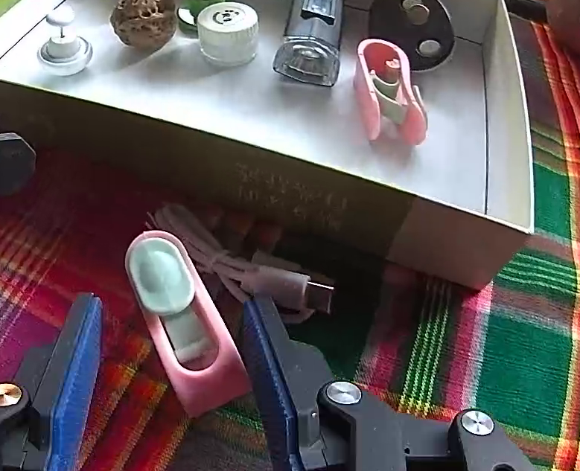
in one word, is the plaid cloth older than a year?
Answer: unknown
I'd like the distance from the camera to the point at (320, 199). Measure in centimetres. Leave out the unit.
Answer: 13.3
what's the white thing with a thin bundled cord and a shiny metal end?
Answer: a usb cable
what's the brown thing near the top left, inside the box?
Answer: it looks like a walnut.
